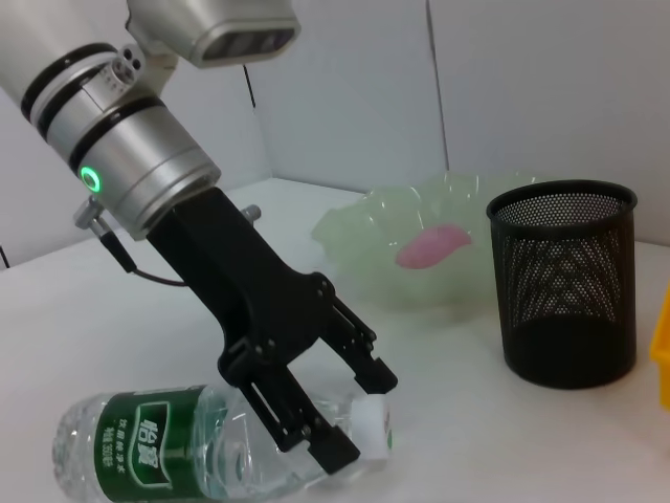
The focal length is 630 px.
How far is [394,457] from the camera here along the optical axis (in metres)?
0.348

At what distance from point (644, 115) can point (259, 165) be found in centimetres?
63.3

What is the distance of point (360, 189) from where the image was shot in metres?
0.848

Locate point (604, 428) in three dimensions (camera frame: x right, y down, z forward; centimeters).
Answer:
(13.9, 9.3, 33.9)

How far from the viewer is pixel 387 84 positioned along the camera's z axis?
731 mm

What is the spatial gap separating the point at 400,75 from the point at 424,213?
18.4 cm

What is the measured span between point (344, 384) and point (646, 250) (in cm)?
28.4

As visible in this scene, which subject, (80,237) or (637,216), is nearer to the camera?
(637,216)

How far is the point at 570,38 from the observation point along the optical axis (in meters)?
0.533

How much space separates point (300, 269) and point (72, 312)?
0.232 m

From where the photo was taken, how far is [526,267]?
1.185 ft

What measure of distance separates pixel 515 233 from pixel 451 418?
113 millimetres

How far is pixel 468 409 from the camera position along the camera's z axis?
0.376m

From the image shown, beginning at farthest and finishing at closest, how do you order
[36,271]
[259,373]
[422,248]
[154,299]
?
[36,271]
[154,299]
[422,248]
[259,373]

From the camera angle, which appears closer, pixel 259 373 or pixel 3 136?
pixel 259 373

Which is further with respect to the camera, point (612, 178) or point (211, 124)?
point (211, 124)

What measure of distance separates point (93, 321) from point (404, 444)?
37.6cm

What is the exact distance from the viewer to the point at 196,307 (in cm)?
59.4

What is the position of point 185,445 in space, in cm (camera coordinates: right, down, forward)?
(-7.6, 9.4, 31.0)

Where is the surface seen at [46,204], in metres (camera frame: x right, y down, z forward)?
(-0.394, -0.064, 0.853)

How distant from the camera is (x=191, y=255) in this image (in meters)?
0.291

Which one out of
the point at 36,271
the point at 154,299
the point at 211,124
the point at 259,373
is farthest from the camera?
the point at 211,124

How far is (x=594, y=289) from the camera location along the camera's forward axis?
0.352 meters
